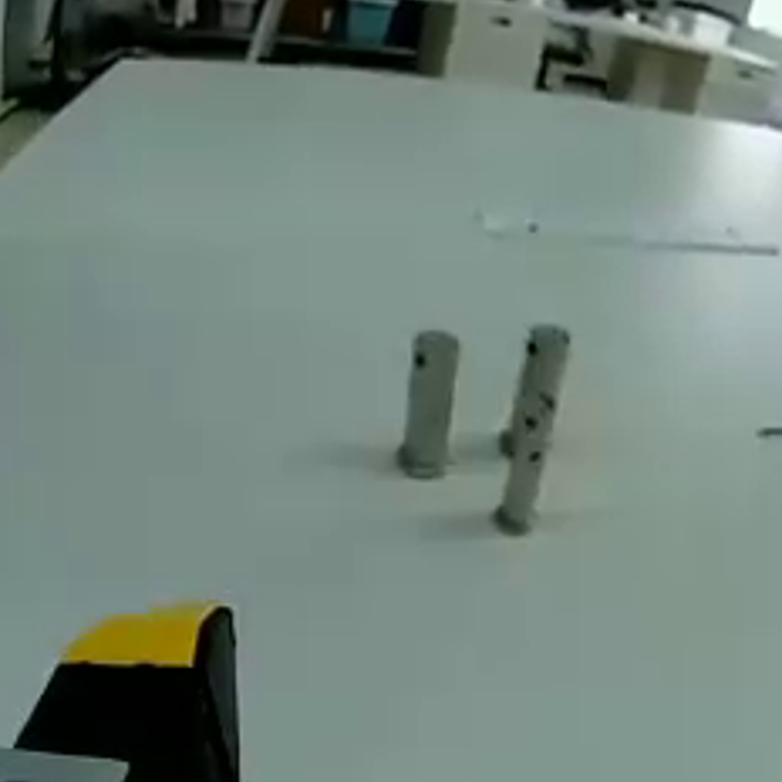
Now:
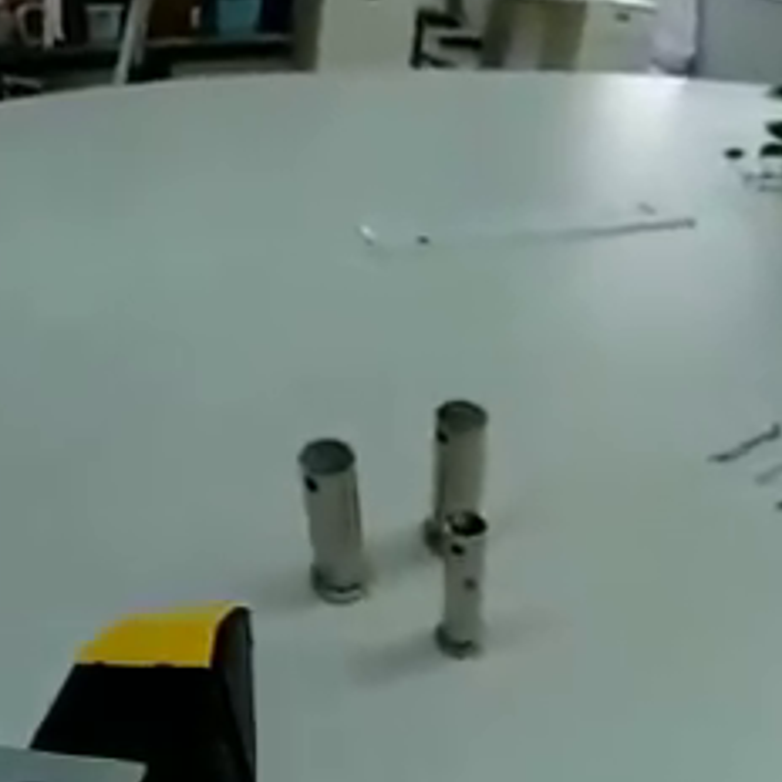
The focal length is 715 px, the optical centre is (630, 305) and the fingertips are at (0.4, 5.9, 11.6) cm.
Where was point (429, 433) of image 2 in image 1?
[519, 353]
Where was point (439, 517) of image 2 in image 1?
[516, 421]
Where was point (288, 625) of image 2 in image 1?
[367, 491]
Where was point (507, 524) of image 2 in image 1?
[568, 451]
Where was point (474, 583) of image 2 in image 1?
[536, 473]
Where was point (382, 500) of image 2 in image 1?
[468, 412]
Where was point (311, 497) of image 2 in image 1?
[417, 373]
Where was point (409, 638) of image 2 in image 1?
[472, 513]
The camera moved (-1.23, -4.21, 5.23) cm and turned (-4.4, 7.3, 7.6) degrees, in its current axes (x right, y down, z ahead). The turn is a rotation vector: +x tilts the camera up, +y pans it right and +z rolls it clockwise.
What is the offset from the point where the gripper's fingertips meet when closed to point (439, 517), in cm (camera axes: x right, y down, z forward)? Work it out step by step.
Same point in image 1: (516, 421)
Lens distortion: large, but it mostly cancels out here
With the camera's turn undone = (516, 421) rotated by (4.4, -7.3, -7.6) degrees = (435, 388)
Disparity in y = 388 − 517 = -129 px
Pixels from centre = 388 − 305 = 83 px
Depth = (focal length × move down − pixels from centre × move ahead) ÷ disparity = (715 × (-4.21) − 83 × 5.23) ÷ (-129) = (-3010.15 − 434.09) ÷ (-129) = -3444.24 ÷ (-129) = 26.7 cm
Right of the camera ≈ -7.5 cm
Down from the camera ≈ 8.4 cm
From the fingertips = (right, down, depth) − fingertips = (-7.5, 8.4, 26.7) − (0.4, 5.9, 11.6) = (-7.9, 2.5, 15.1) cm
If I closed now, would that point be between the fingertips? no
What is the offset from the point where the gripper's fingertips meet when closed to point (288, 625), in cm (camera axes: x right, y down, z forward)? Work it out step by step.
Same point in image 1: (367, 491)
Lens distortion: too large to triangulate
Depth by eye ≈ 22.0 cm
Right of the camera ≈ -12.5 cm
Down from the camera ≈ 11.7 cm
From the fingertips = (right, down, depth) − fingertips = (-12.5, 11.7, 22.0) − (0.4, 5.9, 11.6) = (-12.9, 5.8, 10.4) cm
If I closed now, would that point be between the fingertips? no
